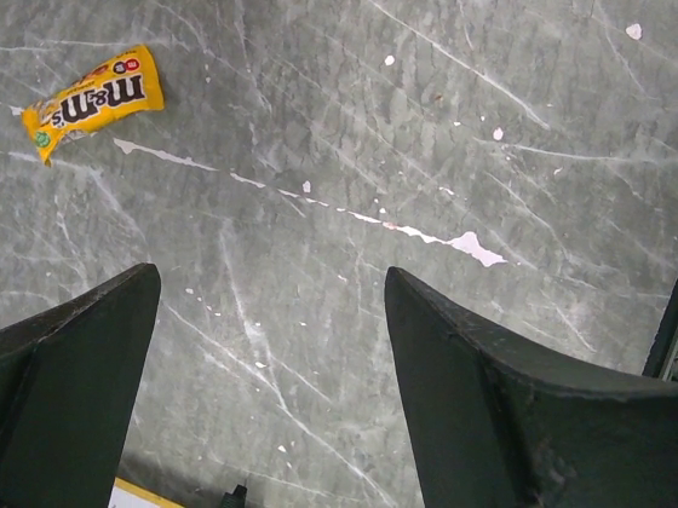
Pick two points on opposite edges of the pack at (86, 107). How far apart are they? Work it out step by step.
Actual span ≈ 12.5 cm
Edges: (29, 136), (158, 72)
Apparent span = √((158 - 29)² + (136 - 72)²) = 144 px
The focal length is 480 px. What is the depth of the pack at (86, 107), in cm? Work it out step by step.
Depth = focal length × actual span / apparent span = 480 × 12.5 / 144 = 41.7 cm
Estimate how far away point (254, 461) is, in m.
0.37
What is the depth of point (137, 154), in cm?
40.3
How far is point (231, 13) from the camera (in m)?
0.38
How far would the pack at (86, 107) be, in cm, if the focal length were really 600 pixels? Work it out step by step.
Depth = focal length × actual span / apparent span = 600 × 12.5 / 144 = 52.1 cm
